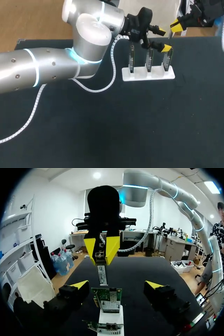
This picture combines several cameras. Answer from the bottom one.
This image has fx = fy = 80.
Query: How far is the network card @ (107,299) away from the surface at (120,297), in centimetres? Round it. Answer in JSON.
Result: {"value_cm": 3}
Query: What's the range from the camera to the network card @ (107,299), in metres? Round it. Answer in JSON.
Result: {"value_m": 0.16}
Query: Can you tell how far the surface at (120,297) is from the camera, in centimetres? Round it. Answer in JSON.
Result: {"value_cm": 15}
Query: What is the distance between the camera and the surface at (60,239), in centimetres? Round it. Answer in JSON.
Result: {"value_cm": 201}
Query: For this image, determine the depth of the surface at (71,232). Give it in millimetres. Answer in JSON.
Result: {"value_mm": 2498}
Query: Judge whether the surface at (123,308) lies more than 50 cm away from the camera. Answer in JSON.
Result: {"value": false}
